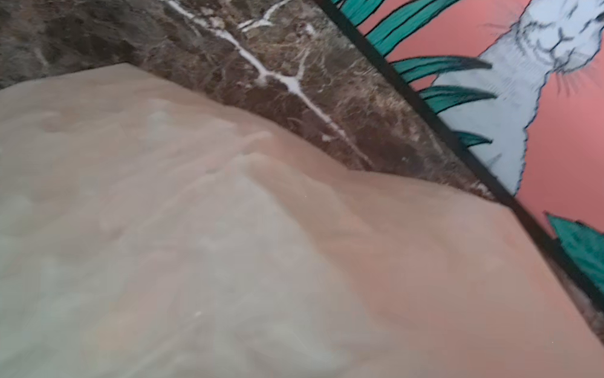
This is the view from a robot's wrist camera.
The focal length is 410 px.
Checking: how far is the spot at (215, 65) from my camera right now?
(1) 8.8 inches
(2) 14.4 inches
2
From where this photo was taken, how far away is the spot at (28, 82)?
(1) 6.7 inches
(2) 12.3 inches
2
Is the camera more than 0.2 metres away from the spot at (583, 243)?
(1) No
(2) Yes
2
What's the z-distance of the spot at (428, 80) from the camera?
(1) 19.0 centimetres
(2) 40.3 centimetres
2
